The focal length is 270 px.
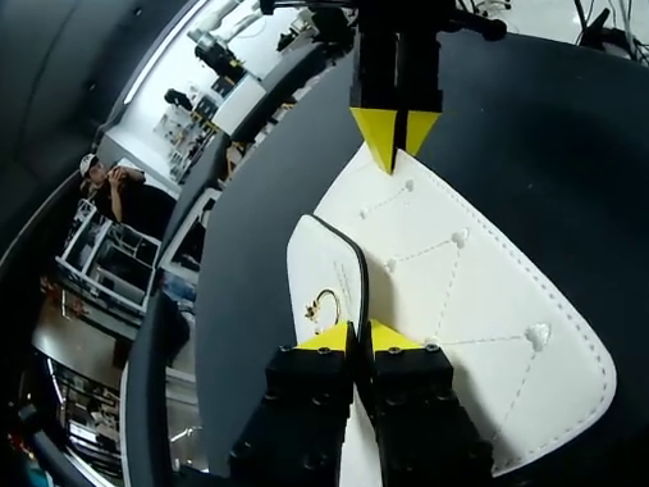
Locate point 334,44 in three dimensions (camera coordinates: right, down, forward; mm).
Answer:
(63, -3124, 3442)

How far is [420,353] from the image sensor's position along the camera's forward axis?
7.9 cm

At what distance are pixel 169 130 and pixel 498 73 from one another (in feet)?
19.974

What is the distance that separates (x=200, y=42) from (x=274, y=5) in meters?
1.658

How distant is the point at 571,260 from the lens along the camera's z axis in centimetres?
10.8

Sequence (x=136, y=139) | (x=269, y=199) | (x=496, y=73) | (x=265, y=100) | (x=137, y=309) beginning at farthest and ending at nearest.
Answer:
(x=136, y=139) → (x=137, y=309) → (x=265, y=100) → (x=269, y=199) → (x=496, y=73)

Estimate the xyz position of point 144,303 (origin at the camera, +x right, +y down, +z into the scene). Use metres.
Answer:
(-2.326, 0.776, 2.848)

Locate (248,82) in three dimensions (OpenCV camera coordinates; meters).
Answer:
(-0.463, -0.909, 1.324)

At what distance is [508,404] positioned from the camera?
0.063 metres

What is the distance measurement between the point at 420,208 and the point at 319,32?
14.349ft

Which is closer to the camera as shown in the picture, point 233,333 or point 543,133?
point 543,133

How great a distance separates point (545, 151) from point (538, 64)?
0.132 metres

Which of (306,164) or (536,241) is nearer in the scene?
(536,241)

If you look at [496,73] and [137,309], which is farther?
[137,309]

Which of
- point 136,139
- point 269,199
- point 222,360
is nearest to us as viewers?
point 222,360

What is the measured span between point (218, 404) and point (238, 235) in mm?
300

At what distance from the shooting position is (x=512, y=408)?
0.061m

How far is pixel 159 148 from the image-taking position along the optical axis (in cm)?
487.8

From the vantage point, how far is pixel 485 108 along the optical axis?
20.1 cm

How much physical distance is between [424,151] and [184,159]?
5.947 meters

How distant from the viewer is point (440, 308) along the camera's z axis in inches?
3.96

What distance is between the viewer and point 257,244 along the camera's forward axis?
411mm

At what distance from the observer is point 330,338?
10.0 centimetres
